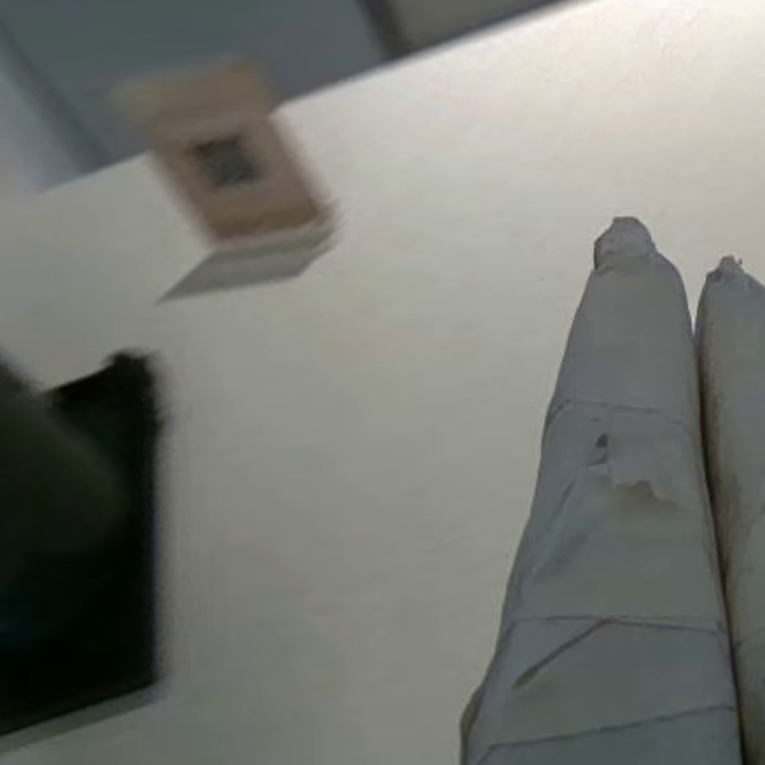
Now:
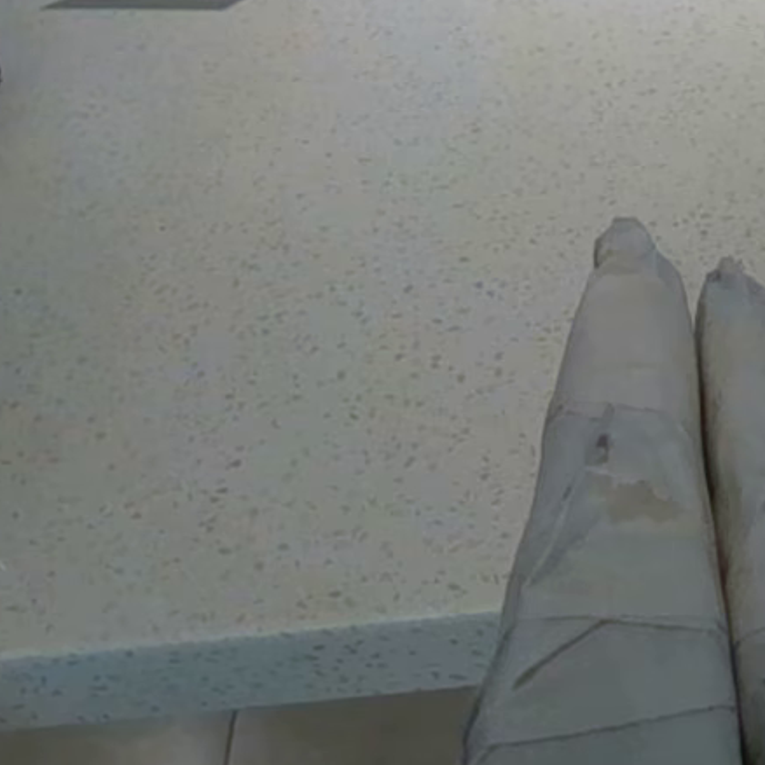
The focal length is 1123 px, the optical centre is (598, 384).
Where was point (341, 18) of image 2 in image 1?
[391, 268]
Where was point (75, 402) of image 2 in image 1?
[336, 639]
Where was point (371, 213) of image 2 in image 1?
[473, 451]
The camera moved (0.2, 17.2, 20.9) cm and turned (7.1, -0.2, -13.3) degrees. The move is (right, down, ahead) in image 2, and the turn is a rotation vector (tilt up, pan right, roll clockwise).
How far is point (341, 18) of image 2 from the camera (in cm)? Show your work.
Match in image 1: (391, 268)
Lens distortion: small
With the camera's turn undone = (391, 268) rotated by (-7.1, 0.2, 13.3) degrees = (413, 363)
Parallax in y = 363 - 18 = 345 px
Pixels from centre = 363 - 384 = -21 px
Depth = (focal length * move down - pixels from centre * move ahead) / parallax = (1123 * 17.2 - (-21) * 20.9) / 345 = (19315.6 - (-438.9)) / 345 = 19754.5 / 345 = 57.3 cm
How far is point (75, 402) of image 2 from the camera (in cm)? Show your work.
Match in image 1: (336, 639)
Lens distortion: small
With the camera's turn undone = (336, 639) rotated by (-7.1, 0.2, 13.3) degrees = (262, 719)
Parallax in y = 719 - 402 = 317 px
Pixels from centre = 719 - 384 = 335 px
Depth = (focal length * move down - pixels from centre * move ahead) / parallax = (1123 * 17.2 - 335 * 20.9) / 317 = (19315.6 - 7001.5) / 317 = 12314.1 / 317 = 38.8 cm
